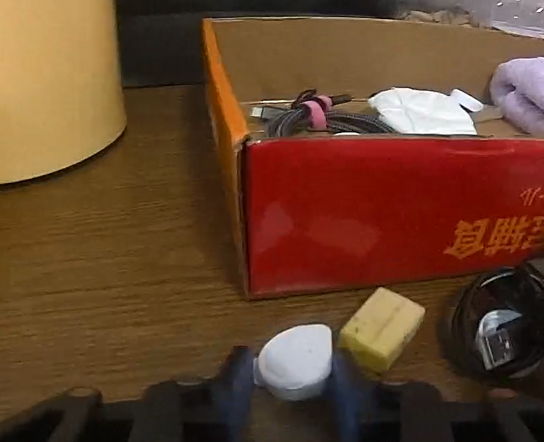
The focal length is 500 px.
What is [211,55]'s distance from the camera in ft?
0.809

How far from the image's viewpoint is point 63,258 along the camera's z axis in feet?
0.722

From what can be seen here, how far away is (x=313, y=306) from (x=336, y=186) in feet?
0.182

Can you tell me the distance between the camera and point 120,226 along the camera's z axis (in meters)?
0.242

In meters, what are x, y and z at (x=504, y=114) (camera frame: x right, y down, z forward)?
(0.194, -0.090, 0.376)

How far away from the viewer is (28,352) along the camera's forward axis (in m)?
0.172

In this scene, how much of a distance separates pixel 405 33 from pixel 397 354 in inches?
11.36

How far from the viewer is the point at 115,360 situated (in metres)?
0.173

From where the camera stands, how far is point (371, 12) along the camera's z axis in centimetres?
41.7

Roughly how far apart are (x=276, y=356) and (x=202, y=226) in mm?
106

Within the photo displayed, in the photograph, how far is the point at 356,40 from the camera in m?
0.367

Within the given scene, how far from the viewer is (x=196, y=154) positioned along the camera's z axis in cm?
30.6

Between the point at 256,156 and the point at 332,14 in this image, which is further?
the point at 332,14

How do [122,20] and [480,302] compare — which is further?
[122,20]

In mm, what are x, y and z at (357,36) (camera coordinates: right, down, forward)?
(66, -145, 365)

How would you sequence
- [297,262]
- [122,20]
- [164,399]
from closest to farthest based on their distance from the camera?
1. [164,399]
2. [297,262]
3. [122,20]

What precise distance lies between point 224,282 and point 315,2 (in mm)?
302
